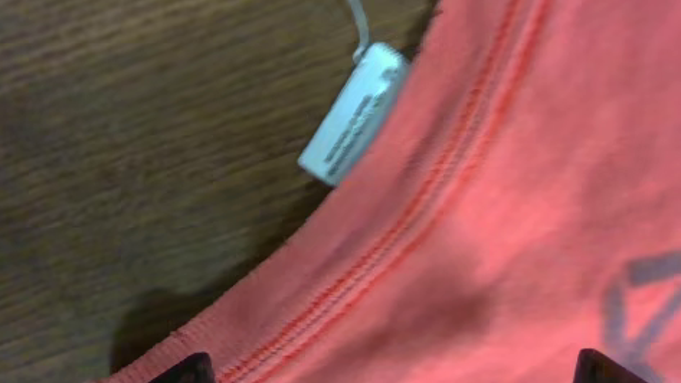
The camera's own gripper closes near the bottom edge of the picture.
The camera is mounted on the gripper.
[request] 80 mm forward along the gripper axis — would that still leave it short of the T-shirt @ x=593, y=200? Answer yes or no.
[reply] No.
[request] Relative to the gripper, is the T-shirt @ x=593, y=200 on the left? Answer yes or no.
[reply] No.
